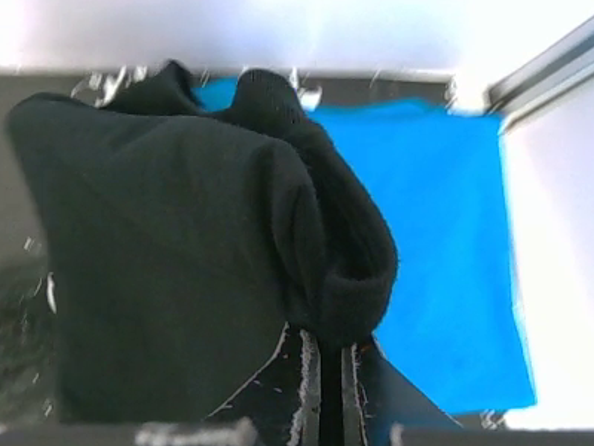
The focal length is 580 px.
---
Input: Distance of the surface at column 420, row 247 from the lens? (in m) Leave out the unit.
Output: 0.378
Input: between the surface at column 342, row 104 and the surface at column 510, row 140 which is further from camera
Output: surface at column 510, row 140
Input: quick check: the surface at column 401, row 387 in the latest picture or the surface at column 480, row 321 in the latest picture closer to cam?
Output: surface at column 401, row 387 in the latest picture
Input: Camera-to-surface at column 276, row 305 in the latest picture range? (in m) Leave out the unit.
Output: 0.136
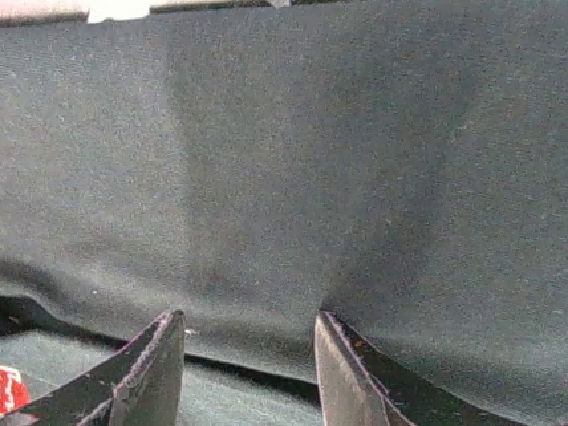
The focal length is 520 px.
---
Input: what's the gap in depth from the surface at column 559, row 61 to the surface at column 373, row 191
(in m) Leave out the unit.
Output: 0.026
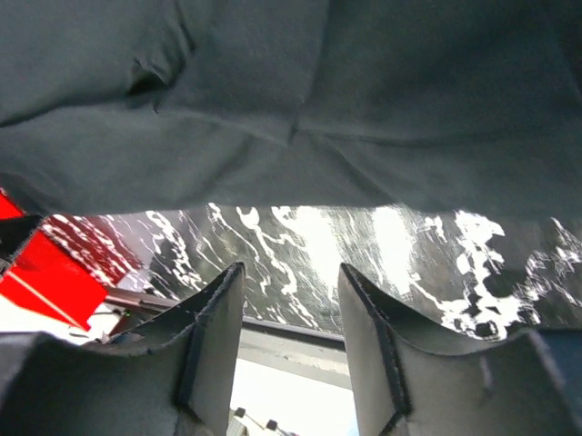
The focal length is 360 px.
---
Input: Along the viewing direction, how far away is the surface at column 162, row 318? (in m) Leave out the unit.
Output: 0.088
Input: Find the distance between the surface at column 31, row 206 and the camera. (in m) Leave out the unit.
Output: 0.480
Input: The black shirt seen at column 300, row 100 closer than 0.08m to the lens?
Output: no
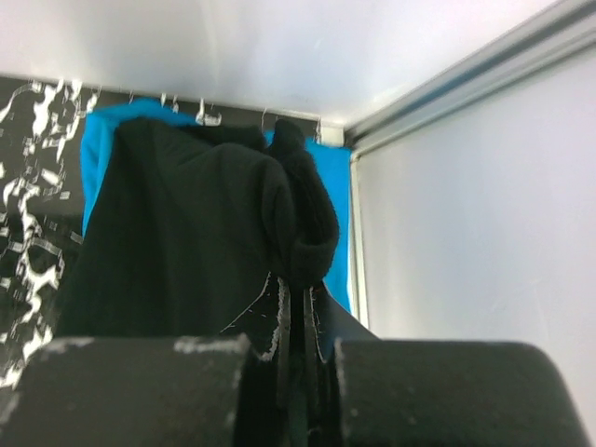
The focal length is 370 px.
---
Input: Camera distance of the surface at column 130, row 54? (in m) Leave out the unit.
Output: 0.257
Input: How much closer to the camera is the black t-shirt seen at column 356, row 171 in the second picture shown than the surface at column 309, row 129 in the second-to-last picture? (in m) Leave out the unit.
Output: 0.077
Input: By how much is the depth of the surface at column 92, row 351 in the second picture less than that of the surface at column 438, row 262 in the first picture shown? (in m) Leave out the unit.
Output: 0.182
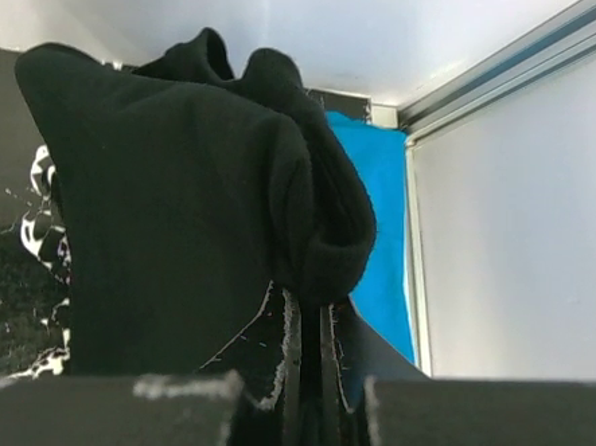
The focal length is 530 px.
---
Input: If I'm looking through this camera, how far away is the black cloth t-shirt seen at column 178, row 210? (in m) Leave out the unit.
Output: 0.183
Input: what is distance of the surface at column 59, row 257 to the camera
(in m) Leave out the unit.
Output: 0.372
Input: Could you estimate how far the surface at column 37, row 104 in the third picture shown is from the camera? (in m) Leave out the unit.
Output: 0.302
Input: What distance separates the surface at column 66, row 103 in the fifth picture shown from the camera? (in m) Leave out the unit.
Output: 0.219
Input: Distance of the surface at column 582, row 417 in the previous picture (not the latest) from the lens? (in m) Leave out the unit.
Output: 0.234
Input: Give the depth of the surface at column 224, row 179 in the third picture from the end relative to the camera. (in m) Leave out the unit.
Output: 0.264
